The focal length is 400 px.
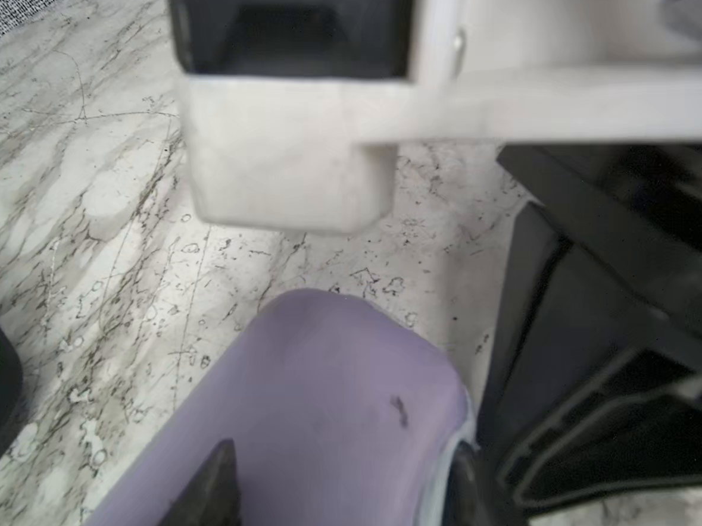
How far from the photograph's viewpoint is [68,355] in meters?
0.167

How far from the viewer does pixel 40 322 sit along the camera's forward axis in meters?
0.178

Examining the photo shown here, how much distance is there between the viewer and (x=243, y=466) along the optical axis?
0.095m

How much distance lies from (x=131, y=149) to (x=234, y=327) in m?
0.152

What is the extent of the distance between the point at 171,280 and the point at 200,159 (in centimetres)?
14.6

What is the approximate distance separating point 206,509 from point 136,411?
0.088 meters

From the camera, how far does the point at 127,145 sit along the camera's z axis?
0.806 ft

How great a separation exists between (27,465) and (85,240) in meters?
0.100

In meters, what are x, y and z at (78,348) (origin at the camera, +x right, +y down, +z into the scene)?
(-0.116, 0.034, 0.168)

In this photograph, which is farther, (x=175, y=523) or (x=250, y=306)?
(x=250, y=306)

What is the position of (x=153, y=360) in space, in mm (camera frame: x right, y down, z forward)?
(-80, 36, 160)

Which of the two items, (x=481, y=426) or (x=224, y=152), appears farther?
(x=481, y=426)

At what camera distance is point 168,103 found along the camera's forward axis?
0.870 ft

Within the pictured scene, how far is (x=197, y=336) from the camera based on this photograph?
0.164 meters

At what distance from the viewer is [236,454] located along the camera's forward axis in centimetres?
9.7

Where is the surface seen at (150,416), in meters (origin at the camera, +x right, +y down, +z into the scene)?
(-0.074, 0.053, 0.148)

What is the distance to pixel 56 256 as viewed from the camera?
20.0cm

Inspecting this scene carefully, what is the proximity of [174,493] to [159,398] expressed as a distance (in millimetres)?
63

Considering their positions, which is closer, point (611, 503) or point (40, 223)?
point (611, 503)

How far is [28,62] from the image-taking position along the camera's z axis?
34.4 centimetres

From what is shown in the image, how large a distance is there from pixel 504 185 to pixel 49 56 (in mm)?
407

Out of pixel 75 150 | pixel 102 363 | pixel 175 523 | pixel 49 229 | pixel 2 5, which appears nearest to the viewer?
pixel 175 523

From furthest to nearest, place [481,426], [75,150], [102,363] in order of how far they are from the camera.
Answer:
1. [75,150]
2. [102,363]
3. [481,426]
